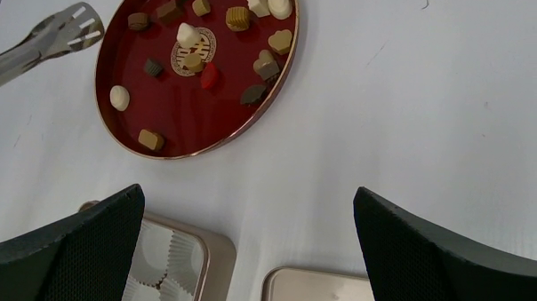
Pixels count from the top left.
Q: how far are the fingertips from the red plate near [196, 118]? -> Approx. 291 mm
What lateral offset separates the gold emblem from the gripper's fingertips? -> 61 mm to the left
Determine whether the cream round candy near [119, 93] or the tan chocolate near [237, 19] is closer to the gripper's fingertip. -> The tan chocolate
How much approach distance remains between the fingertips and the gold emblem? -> Approx. 310 mm
